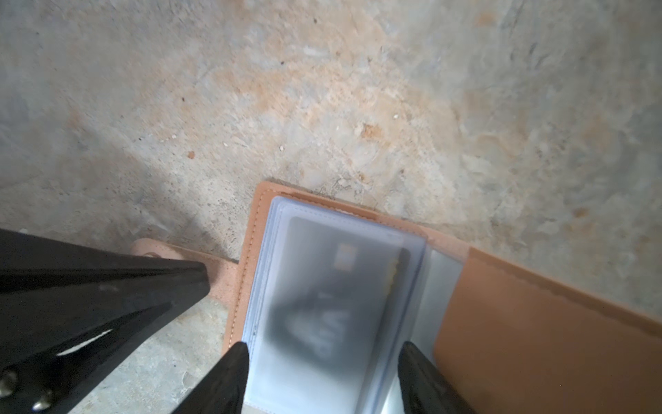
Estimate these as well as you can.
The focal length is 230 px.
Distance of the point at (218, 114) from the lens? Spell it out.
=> one hundred fourteen millimetres
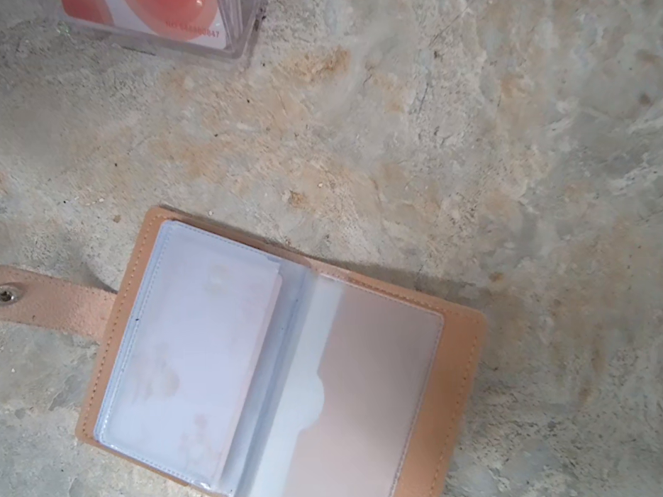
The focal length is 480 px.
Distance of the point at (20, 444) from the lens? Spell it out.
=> two hundred twenty-eight millimetres
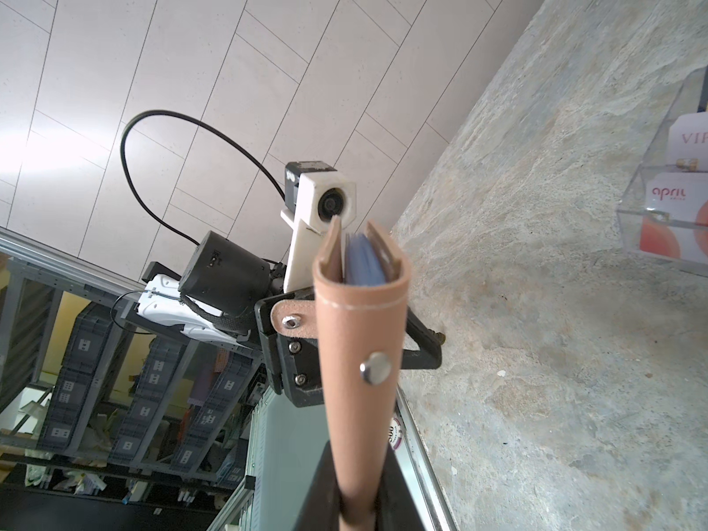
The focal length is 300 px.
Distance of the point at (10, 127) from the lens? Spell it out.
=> five hundred ninety-one millimetres
